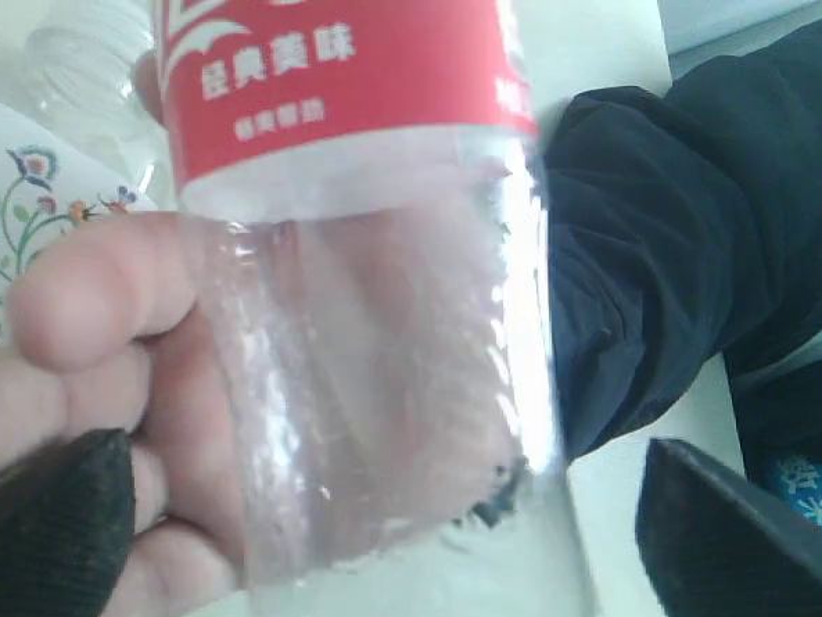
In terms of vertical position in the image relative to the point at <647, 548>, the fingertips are further up.
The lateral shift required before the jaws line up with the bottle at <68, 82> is 10.8 centimeters left.
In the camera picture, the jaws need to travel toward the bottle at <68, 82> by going up.
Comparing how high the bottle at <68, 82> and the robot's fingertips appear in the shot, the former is higher.
